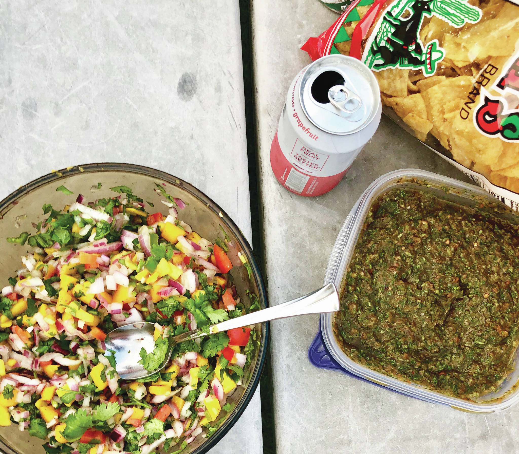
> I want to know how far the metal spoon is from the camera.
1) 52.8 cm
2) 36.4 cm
1
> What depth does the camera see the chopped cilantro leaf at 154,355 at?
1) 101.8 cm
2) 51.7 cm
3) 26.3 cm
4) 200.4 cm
2
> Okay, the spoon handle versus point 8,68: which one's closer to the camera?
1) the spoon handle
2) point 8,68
1
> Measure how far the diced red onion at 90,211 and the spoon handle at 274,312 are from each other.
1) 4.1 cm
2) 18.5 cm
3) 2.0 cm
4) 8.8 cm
2
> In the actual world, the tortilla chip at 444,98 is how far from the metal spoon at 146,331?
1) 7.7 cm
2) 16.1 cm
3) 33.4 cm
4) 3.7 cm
3
